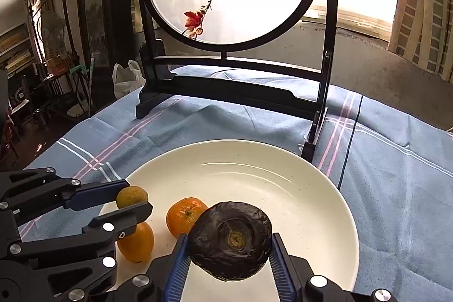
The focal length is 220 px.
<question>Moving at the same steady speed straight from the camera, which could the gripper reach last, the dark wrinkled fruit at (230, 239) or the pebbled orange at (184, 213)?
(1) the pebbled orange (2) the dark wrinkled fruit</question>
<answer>1</answer>
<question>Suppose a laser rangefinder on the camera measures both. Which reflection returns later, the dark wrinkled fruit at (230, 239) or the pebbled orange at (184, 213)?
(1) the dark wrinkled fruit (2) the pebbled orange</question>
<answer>2</answer>
